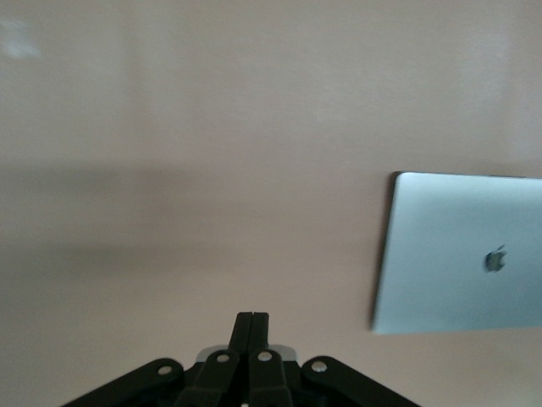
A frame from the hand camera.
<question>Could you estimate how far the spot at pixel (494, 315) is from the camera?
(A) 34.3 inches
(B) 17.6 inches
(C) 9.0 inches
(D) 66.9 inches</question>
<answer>(B) 17.6 inches</answer>
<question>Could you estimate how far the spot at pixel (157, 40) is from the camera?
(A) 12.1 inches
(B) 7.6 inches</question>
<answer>(A) 12.1 inches</answer>
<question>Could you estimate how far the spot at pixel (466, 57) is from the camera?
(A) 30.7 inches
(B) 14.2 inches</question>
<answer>(B) 14.2 inches</answer>
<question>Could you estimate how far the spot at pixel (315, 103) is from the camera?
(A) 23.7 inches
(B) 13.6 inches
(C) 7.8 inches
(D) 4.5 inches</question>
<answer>(B) 13.6 inches</answer>
